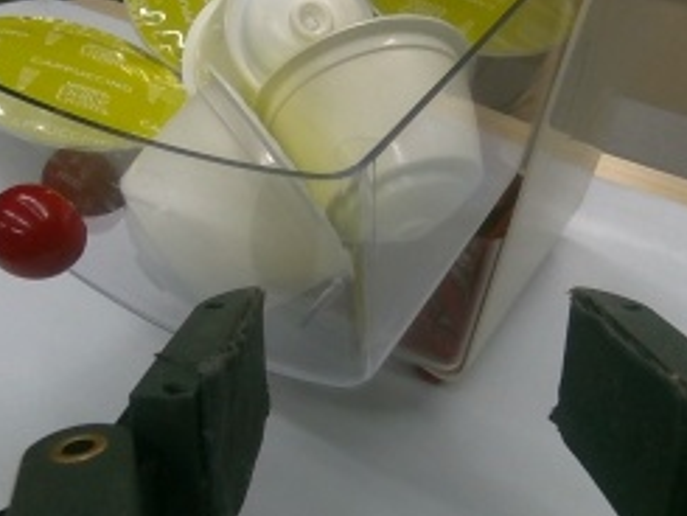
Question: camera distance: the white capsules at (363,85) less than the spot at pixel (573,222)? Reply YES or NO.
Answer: YES.

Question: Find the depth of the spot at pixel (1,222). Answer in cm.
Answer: Roughly 10.7 centimeters.

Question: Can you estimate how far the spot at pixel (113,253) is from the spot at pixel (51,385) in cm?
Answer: Roughly 12.2 centimeters.

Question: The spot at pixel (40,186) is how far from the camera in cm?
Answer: Roughly 11.3 centimeters.

